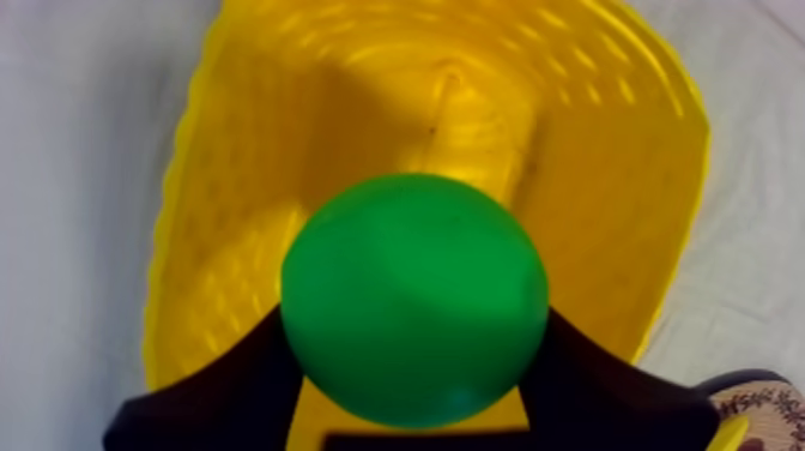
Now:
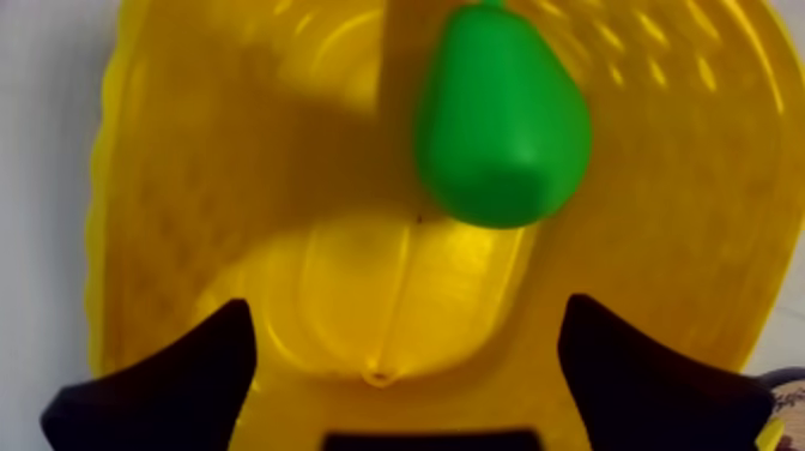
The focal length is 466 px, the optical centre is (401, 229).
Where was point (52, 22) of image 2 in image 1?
[120, 41]
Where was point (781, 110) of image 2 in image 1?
[681, 116]
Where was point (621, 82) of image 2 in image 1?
[568, 103]
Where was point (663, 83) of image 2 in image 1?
[598, 102]
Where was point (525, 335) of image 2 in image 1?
hidden
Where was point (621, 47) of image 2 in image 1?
[565, 75]
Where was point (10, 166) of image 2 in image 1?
[75, 155]
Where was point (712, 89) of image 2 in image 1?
[631, 102]
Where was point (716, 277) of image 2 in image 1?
[636, 250]
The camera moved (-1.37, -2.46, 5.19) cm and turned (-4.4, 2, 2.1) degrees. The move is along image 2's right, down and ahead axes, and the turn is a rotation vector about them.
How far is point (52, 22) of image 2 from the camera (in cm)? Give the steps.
Match in image 1: (120, 41)
Lens distortion: too large to triangulate
Depth ≈ 16.1 cm
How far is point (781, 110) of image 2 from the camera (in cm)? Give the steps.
Match in image 1: (681, 116)
Lens distortion: too large to triangulate
Depth ≈ 10.3 cm
